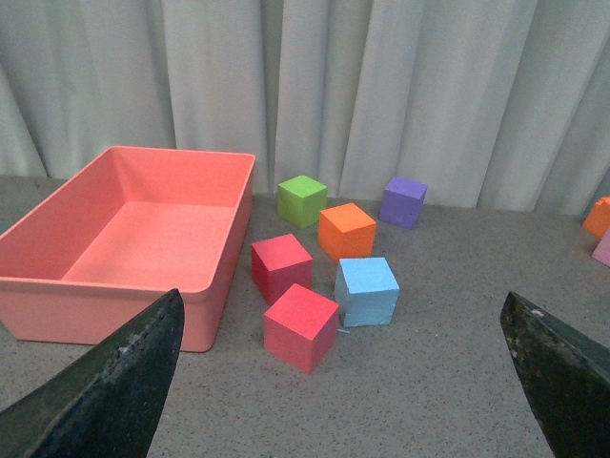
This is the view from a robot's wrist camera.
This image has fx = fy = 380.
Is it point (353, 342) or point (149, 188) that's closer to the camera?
point (353, 342)
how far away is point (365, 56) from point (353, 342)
42.1 cm
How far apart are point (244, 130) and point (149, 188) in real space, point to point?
19.7 cm
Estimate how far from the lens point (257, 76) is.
62.6 cm
